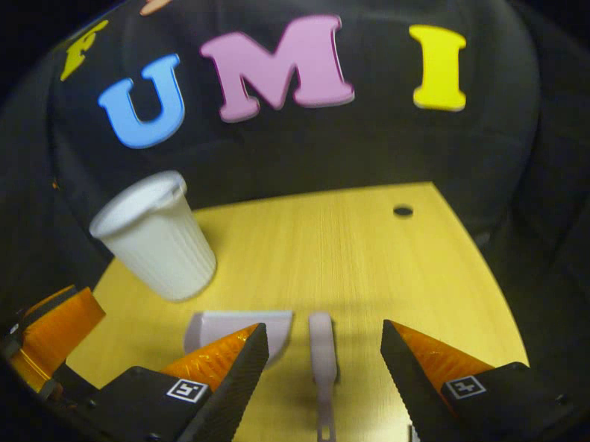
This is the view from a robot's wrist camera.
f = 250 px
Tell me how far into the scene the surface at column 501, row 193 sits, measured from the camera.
That's 60.6 cm.
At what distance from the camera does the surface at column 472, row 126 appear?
The depth is 46.3 cm.
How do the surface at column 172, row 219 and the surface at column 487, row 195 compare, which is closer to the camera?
It's the surface at column 172, row 219.
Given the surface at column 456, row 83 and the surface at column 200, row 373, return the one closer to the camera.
The surface at column 200, row 373 is in front.
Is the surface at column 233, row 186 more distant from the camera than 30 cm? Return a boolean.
True
